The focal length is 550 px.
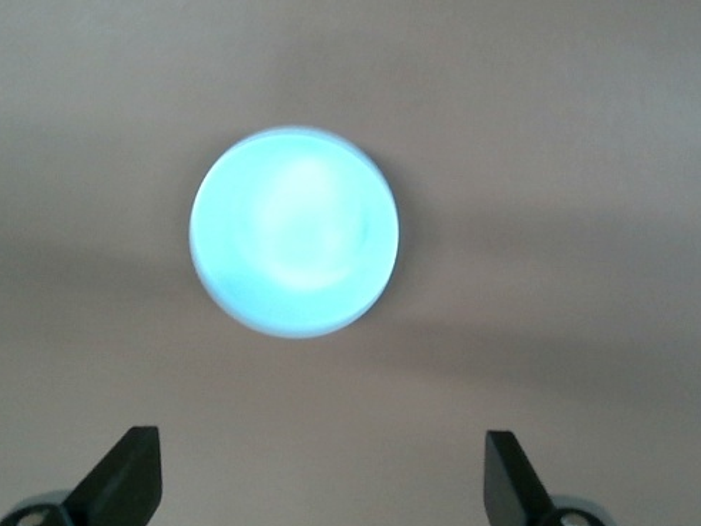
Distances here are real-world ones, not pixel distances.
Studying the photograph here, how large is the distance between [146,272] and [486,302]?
0.743 feet

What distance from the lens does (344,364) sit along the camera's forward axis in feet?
1.239

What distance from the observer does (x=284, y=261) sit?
349 mm

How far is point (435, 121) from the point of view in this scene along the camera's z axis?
337mm

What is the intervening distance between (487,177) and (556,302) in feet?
0.312

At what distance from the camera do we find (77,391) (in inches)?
15.51

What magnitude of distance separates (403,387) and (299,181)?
0.513ft

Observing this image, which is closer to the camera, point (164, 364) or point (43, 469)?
point (164, 364)

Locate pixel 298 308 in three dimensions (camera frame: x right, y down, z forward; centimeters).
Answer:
(-3.2, 2.8, 34.1)

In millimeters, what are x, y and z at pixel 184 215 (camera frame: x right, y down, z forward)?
(-107, -31, 359)

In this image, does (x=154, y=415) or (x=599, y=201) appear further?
(x=154, y=415)

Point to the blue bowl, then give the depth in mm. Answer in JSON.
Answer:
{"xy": [294, 233], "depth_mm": 344}

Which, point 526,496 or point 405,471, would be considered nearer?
point 526,496

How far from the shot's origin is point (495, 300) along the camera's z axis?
0.362 meters

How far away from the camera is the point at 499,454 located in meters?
0.133

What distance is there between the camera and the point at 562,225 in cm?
34.8

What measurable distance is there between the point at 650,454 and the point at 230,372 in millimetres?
296

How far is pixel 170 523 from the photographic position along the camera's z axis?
1.359 feet
